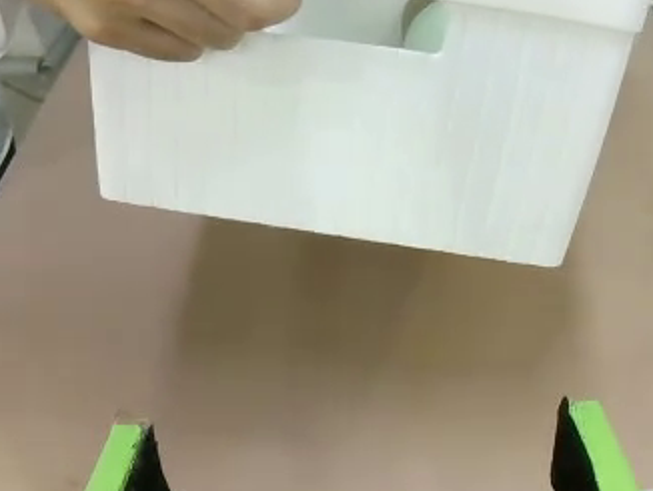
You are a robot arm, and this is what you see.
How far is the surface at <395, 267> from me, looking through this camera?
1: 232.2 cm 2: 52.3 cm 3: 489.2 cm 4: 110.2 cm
2
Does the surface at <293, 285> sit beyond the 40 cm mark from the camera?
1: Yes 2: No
1
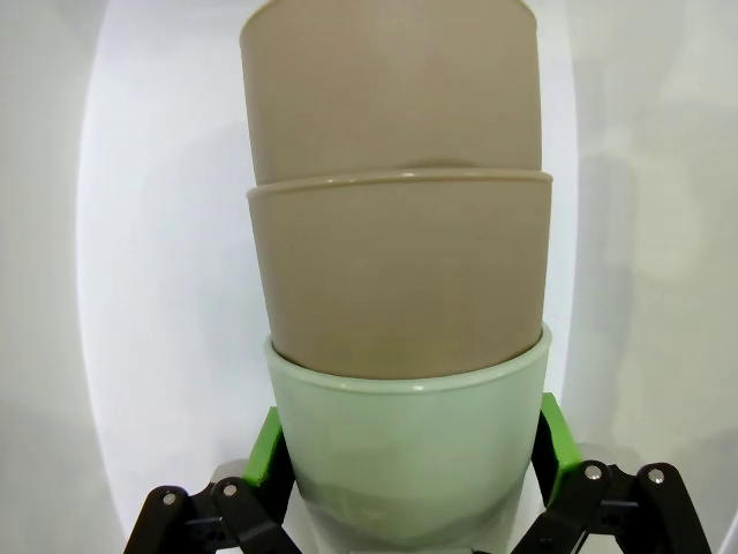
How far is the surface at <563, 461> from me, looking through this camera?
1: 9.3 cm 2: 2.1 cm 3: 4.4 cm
1
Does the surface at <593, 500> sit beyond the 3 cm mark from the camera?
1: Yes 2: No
1
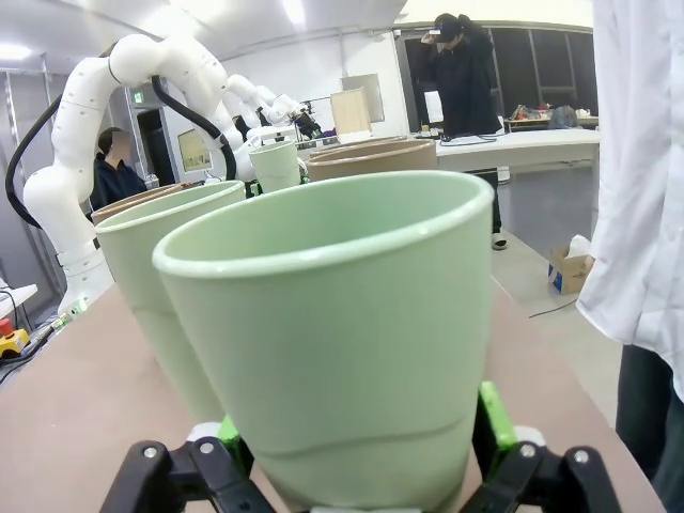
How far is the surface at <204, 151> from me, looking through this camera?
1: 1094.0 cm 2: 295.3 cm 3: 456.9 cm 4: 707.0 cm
2
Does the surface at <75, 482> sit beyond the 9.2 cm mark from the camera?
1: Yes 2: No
1
